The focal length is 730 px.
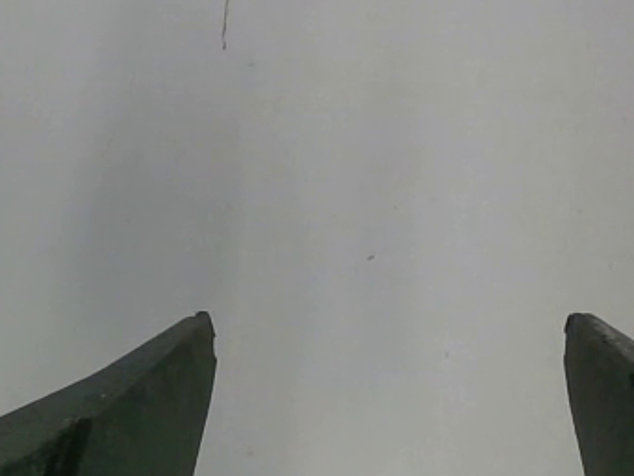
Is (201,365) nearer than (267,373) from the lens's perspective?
Yes

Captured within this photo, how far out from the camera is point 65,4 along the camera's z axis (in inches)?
12.82

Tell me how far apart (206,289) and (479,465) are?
144 mm

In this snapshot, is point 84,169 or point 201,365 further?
point 84,169

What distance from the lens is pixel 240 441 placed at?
0.315 m

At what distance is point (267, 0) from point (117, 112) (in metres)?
0.083

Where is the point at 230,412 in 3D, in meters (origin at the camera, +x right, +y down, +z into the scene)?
(-0.036, 0.075, 0.316)

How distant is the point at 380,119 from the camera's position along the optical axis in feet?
1.080

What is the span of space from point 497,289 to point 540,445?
0.243ft

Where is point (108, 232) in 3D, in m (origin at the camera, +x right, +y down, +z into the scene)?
(-0.088, -0.002, 0.319)

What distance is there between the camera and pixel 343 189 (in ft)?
1.069

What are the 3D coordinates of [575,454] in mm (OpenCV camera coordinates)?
(119, 100, 322)

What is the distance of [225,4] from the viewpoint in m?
0.329

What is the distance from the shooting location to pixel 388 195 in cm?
32.7

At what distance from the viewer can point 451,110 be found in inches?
13.04

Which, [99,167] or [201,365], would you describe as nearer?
[201,365]

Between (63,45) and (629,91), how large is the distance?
0.852 ft

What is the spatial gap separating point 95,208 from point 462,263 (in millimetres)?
162

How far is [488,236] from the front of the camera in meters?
0.328

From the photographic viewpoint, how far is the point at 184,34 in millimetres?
327

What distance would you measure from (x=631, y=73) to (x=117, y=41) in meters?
0.238
